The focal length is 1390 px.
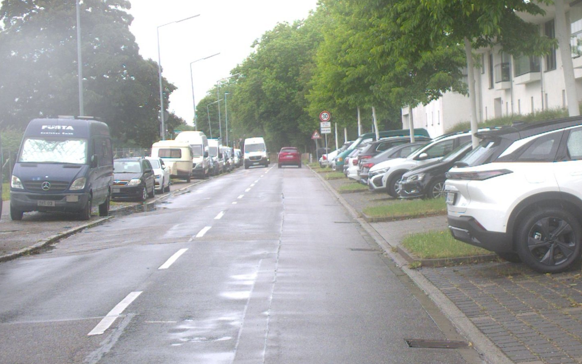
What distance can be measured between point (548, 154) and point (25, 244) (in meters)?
13.1

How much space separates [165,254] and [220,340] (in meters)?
9.17

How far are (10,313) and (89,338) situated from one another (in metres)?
2.77

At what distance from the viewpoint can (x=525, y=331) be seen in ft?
36.5

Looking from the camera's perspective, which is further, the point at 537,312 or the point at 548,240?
the point at 548,240

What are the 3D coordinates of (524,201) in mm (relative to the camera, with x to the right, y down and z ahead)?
(2493, 207, 14788)

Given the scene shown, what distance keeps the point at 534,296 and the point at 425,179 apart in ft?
61.2

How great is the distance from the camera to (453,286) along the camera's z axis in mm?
14731

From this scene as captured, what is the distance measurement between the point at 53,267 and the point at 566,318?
10.1 m

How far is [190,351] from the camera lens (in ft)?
34.0

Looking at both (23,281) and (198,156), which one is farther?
(198,156)

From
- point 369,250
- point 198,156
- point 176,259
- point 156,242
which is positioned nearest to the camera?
point 176,259

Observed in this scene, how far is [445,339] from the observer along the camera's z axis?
36.6ft

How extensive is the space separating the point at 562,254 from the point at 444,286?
133cm

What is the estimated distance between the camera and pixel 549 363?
9.57 metres

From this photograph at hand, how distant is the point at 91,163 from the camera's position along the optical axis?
3484 cm

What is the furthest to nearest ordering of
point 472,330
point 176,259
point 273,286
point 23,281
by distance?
point 176,259
point 23,281
point 273,286
point 472,330

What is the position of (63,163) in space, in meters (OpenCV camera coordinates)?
(-5.67, -0.47, 34.72)

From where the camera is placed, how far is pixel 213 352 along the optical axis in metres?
10.3

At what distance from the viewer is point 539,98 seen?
231ft

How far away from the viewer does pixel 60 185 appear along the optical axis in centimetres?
3405

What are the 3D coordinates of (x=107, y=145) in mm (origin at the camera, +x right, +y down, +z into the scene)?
(-4795, -940, 36349)

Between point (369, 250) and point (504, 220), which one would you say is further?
point (369, 250)
